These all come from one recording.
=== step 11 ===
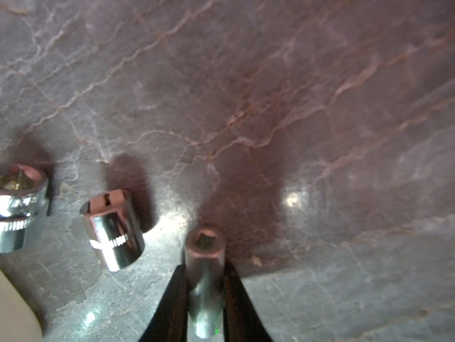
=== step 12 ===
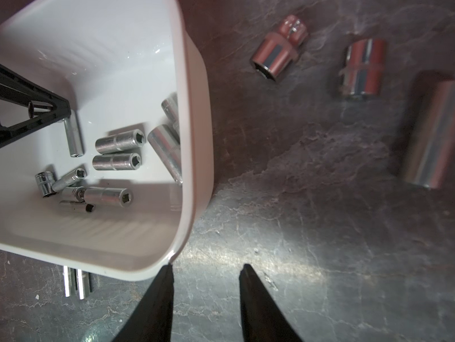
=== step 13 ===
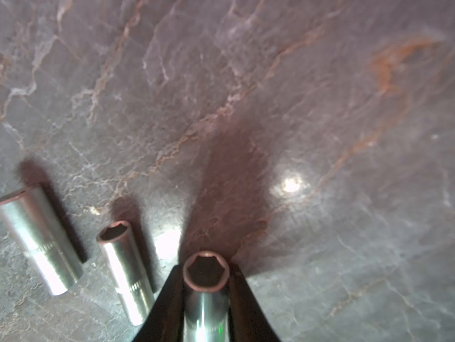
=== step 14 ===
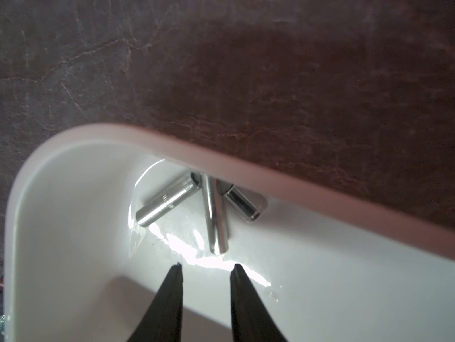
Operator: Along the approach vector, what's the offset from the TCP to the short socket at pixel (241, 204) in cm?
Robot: approx. 3.0 cm
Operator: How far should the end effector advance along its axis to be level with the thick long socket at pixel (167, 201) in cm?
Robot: approx. 3.8 cm
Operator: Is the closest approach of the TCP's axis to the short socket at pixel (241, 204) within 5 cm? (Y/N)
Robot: Y
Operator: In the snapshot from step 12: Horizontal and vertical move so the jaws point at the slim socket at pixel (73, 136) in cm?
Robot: left 14.0 cm, then up 2.6 cm
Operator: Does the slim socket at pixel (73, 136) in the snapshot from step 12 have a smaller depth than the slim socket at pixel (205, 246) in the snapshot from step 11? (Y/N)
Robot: N
